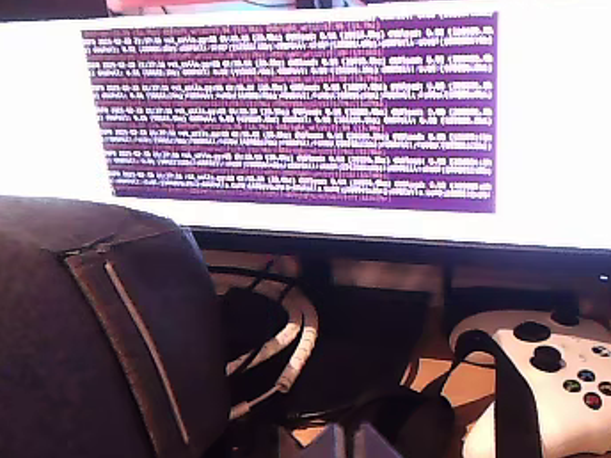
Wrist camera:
### Report the depth value at pixel (311, 370). Give it in millimeters. No need to be exact.
581

### Please report the distance between the lens and pixel (297, 157). Give it in millimeters. No need to be exact.
523

### How far into the scene is pixel (537, 213), counting from the camera in millimeters? No need to be exact.
478

### Need depth of pixel (260, 112) from the camera. Give it in millimeters. No need to be exact.
523

